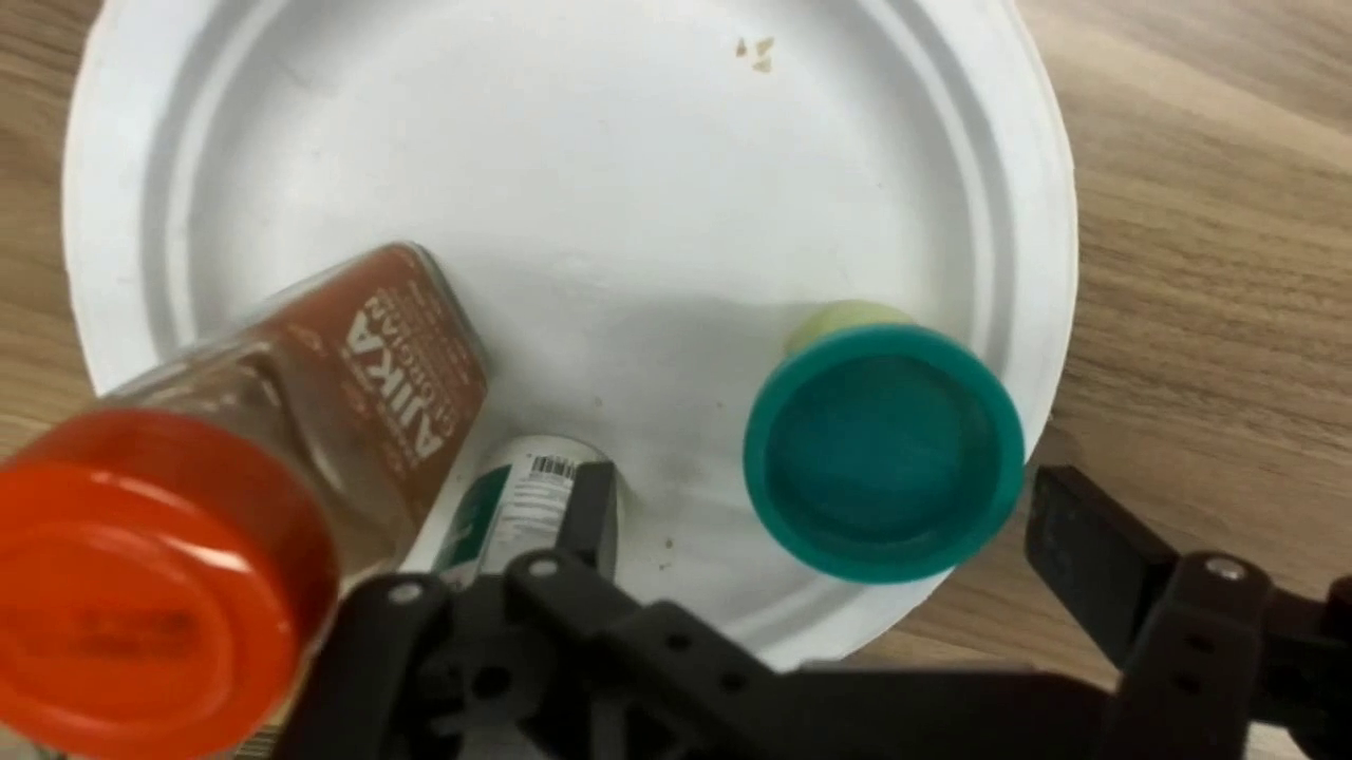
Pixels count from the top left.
Prompt: More than 3 cm wide: is that true of the teal-lidded Play-Doh tub? Return a boolean.
Response: true

Prompt: What is the distance between the small white-and-green bottle at pixel x=514, y=507 and the teal-lidded Play-Doh tub at pixel x=886, y=455, measured point to point?
Response: 8 cm

Prompt: Depth to the teal-lidded Play-Doh tub, please.
Response: 15 cm

